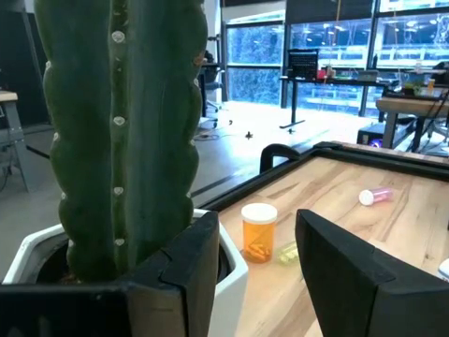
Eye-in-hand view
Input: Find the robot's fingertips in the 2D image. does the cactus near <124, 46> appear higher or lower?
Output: higher
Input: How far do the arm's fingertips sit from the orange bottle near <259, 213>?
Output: 10.8 inches
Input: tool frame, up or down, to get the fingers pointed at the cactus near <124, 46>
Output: up
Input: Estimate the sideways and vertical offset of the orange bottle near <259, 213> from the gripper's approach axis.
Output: 1.1 inches to the right, 4.9 inches down
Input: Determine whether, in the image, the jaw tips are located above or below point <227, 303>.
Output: above
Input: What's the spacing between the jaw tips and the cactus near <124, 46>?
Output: 3.1 inches
